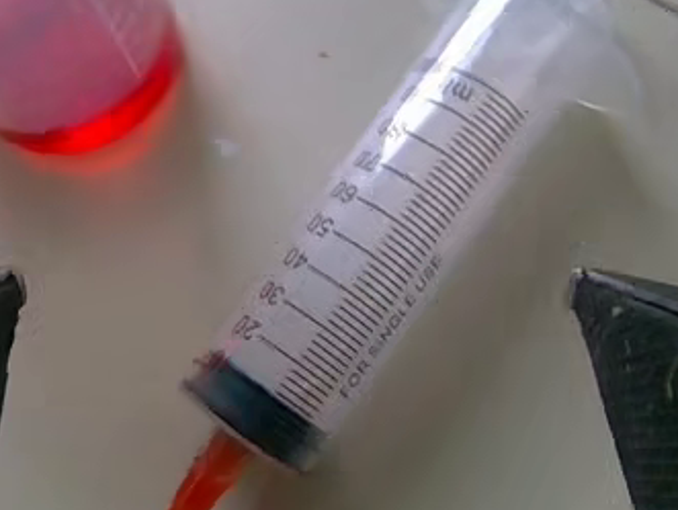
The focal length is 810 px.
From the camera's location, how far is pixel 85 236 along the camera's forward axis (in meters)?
0.22

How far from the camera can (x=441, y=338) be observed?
20.4cm

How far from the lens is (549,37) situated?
0.21 meters

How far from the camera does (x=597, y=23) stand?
0.22 meters

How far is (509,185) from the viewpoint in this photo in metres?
0.21

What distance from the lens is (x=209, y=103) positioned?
22.5cm

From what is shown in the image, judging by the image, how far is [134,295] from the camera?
214 millimetres

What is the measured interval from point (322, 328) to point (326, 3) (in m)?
0.10

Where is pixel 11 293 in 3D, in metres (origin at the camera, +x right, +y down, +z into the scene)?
(-0.039, 0.005, 0.092)

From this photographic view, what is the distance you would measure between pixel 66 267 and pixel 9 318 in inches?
5.16

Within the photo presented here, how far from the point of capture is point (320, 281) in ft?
0.61

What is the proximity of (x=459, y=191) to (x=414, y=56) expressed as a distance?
0.05m

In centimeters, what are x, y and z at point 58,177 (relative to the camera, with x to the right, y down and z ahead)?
(-8.0, -2.2, 22.4)

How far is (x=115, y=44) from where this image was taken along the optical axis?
204 mm

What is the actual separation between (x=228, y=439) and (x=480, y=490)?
61 mm

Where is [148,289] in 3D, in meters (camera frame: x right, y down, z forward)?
(-0.051, 0.009, 0.214)

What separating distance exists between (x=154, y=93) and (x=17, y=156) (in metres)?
0.04

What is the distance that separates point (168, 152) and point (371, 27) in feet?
0.22
